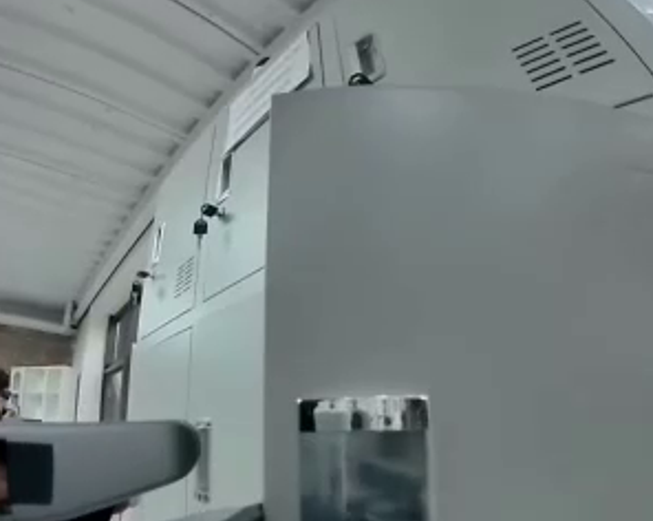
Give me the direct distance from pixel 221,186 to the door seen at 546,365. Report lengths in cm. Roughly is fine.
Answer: About 55 cm
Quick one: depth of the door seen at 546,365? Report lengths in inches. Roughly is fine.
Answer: About 4 in
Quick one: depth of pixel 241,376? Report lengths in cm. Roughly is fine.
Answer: About 36 cm
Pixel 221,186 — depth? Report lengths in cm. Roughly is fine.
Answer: About 56 cm
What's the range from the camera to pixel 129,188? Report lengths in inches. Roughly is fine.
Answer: About 88 in
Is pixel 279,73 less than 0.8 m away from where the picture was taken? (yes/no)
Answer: Yes
